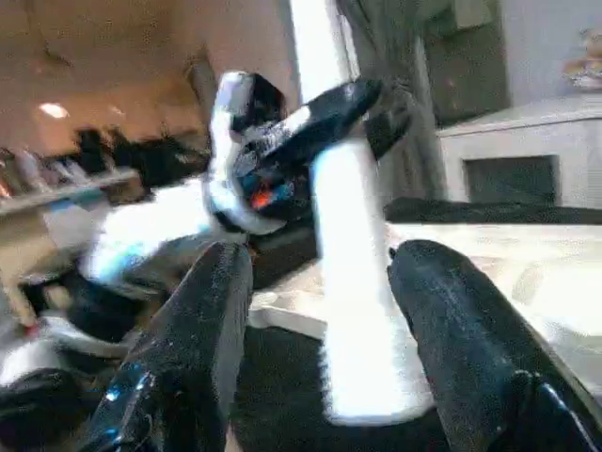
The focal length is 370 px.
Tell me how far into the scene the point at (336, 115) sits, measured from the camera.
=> 22.3 cm.
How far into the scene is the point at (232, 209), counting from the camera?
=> 24.7 cm.
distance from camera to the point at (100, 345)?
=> 32.4 cm.
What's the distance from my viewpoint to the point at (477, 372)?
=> 6.4 cm.
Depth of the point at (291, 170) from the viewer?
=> 24.7 cm.
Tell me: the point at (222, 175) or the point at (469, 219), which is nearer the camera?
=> The point at (222, 175).
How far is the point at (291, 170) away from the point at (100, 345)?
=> 23.0 cm.
